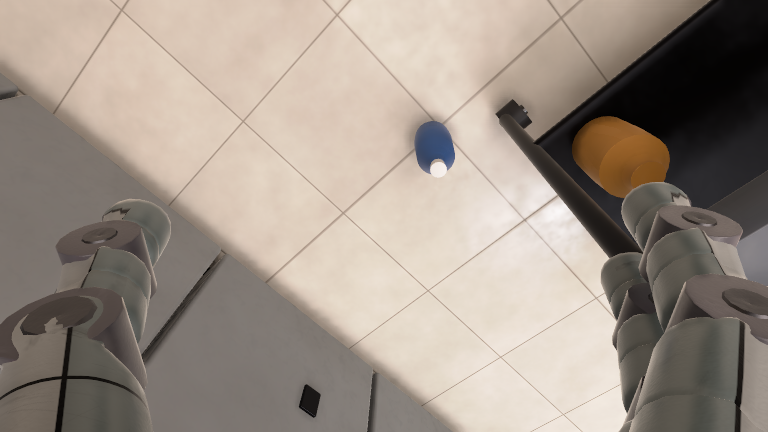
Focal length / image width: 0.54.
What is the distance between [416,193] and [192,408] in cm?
83.9

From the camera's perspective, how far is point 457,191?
1346mm

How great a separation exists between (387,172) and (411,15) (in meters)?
0.449

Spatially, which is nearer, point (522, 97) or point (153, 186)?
point (522, 97)

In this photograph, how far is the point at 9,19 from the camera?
1.184 meters

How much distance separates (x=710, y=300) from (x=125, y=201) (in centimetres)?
14.2

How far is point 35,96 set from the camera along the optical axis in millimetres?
1277

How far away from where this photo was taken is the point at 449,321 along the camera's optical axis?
1.574m

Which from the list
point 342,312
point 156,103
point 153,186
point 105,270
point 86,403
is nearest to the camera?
point 86,403

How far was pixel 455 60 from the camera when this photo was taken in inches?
46.29

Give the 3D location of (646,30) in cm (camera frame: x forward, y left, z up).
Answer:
(112.1, -69.4, 49.0)

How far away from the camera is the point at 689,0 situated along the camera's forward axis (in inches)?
42.75

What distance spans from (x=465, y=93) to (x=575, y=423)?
4.788 feet

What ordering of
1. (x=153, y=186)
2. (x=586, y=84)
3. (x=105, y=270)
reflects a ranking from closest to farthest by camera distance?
(x=105, y=270)
(x=586, y=84)
(x=153, y=186)

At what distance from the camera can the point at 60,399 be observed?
60 millimetres

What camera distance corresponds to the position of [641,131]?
750 mm

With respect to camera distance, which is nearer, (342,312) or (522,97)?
(522,97)

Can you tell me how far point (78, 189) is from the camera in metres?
1.107

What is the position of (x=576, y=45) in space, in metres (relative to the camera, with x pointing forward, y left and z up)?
(1.144, -0.519, 0.460)

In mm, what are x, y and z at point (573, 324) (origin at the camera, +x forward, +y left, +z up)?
(1553, -694, -397)

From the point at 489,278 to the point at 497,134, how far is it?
1.682ft

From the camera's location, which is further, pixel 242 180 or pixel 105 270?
pixel 242 180

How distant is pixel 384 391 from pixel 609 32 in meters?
1.335
